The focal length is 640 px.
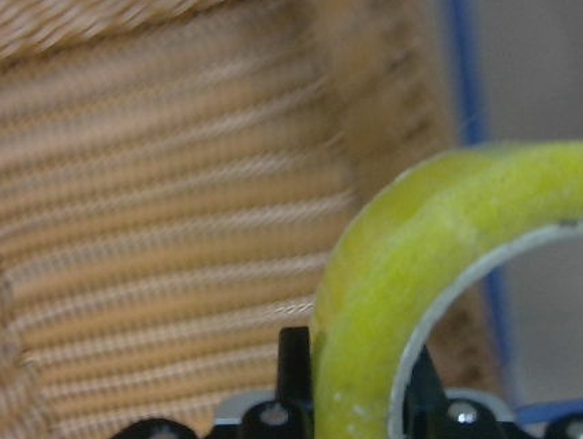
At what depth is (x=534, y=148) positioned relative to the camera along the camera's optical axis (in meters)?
0.12

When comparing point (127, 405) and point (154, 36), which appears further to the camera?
point (127, 405)

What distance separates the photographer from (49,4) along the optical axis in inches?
9.95

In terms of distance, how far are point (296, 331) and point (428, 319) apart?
3.8cm

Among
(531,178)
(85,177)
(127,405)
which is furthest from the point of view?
(127,405)

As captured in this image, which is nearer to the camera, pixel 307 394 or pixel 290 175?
pixel 307 394

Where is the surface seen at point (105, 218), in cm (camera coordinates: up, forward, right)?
(0.1, 29.7, -8.6)

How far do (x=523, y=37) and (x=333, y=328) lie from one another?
0.20m

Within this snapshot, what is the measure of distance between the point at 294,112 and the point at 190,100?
0.05 m

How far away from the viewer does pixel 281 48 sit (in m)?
0.27

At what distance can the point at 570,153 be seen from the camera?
0.12 m

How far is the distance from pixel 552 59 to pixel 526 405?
162mm

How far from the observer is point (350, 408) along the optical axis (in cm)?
12.1

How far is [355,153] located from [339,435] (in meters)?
0.17

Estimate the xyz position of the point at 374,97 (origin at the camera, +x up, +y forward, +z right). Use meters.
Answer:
(0.045, 0.238, 0.031)

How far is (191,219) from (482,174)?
19.5 centimetres

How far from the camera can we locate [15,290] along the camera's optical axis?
310mm

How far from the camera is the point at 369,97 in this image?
24.2 centimetres

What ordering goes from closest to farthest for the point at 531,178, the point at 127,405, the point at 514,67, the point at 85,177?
the point at 531,178, the point at 514,67, the point at 85,177, the point at 127,405

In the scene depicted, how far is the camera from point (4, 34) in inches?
10.52

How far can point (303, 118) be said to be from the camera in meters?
0.28

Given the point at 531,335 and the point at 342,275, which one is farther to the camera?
the point at 531,335

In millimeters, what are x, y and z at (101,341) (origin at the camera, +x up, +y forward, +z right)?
(-59, 312, -92)
